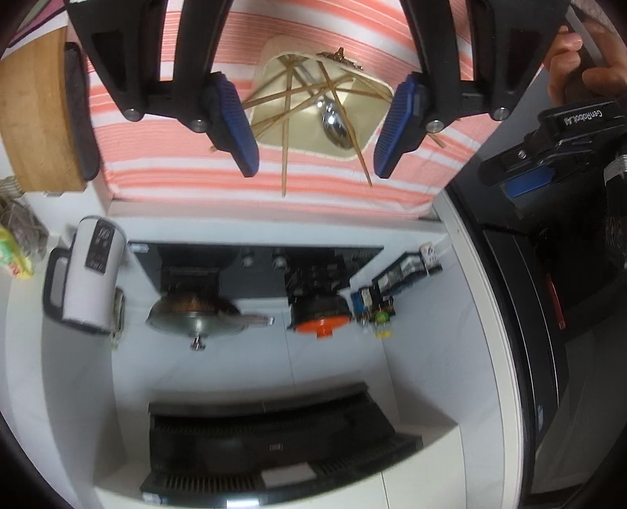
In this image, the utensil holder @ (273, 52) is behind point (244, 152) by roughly 10.4cm.
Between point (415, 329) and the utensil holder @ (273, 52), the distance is 102.8cm.
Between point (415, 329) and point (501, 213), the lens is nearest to point (415, 329).
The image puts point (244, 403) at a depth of 75.3cm.
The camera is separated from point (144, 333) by 73.8cm.
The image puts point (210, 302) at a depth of 57.9cm.
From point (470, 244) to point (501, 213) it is 62.9cm.
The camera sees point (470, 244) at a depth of 70.9cm.
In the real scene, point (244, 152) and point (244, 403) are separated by 98.7cm, point to point.
